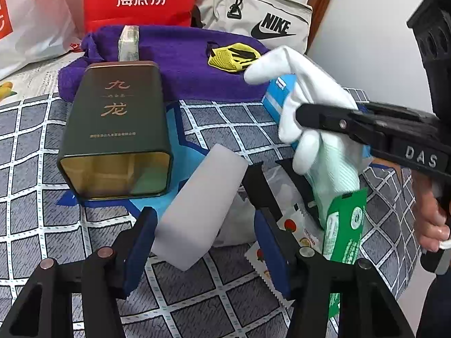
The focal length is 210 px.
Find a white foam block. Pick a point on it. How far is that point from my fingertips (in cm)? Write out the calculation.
Where the fingertips would meet: at (205, 212), depth ~ 13.1 cm
White foam block: at (187, 231), depth ~ 11.0 cm
Ahead = object depth - fingertip depth = 11.0 - 13.1 = -2.1 cm
Right of the fingertips ~ -1.0 cm
Down from the fingertips ~ 0.5 cm
Straight-line distance = sqrt(ahead**2 + right**2 + down**2) = sqrt((-2.1)**2 + (-1.0)**2 + 0.5**2) = 2.4 cm
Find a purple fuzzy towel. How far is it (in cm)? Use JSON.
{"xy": [177, 48], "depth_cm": 35.3}
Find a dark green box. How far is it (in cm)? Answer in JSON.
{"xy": [115, 151], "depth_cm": 11.9}
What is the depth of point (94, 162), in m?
0.119
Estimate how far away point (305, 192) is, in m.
0.201
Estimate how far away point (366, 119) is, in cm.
9.4
